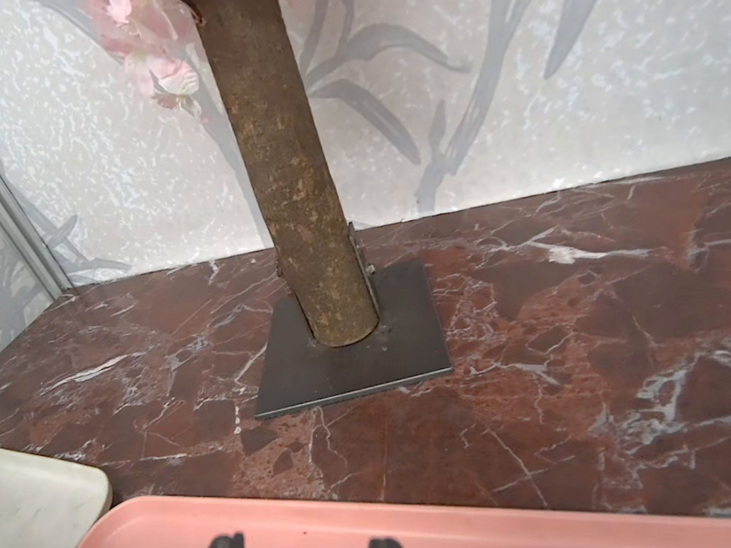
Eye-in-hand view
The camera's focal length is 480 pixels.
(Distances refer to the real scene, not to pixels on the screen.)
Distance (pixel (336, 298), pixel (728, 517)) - 9 inches
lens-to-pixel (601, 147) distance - 19 inches
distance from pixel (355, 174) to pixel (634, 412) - 14 inches
